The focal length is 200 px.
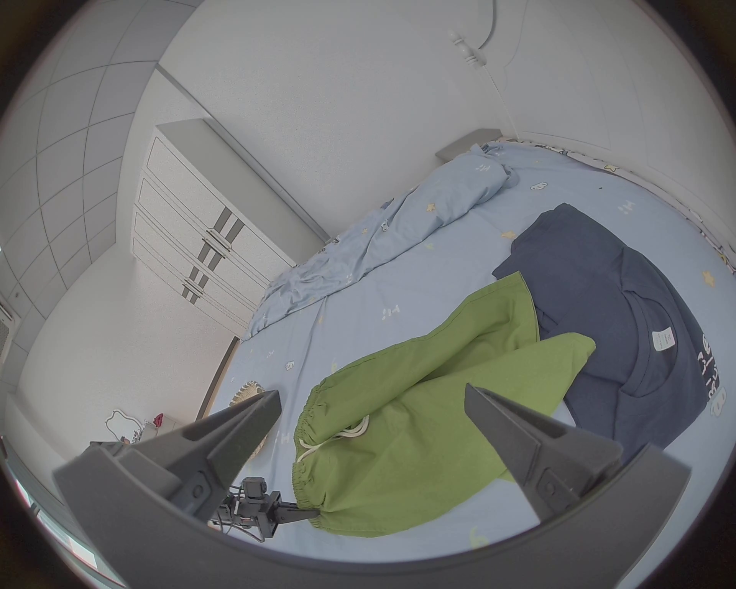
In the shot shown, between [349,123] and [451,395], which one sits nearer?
[451,395]

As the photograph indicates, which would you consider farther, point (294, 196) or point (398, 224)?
point (294, 196)

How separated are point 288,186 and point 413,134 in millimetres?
1060

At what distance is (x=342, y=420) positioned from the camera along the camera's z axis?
31.1 cm

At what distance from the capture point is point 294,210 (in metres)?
1.605

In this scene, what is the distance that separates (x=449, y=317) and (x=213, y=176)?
1586 millimetres

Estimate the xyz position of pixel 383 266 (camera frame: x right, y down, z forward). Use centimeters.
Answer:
(5.6, -9.6, 65.0)

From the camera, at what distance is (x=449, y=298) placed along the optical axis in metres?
0.396

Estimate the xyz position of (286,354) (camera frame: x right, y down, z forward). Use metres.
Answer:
(-0.297, 0.220, 0.691)

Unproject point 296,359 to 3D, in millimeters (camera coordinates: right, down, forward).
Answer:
(-235, 213, 624)

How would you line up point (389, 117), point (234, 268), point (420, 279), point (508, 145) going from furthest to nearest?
point (234, 268) > point (389, 117) > point (508, 145) > point (420, 279)

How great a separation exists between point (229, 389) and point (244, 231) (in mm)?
1008

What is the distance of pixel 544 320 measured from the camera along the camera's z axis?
23.8 centimetres

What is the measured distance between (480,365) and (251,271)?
165.6cm

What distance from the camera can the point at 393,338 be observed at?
427 millimetres

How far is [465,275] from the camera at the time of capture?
406mm

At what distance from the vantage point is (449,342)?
0.300 meters

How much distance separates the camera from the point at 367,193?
1.488m

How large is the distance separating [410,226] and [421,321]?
0.351m

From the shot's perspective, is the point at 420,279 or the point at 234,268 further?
the point at 234,268

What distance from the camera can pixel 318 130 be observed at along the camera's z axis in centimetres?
117.0

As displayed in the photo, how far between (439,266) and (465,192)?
27.1 cm

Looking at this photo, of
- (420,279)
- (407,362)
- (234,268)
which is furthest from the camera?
(234,268)
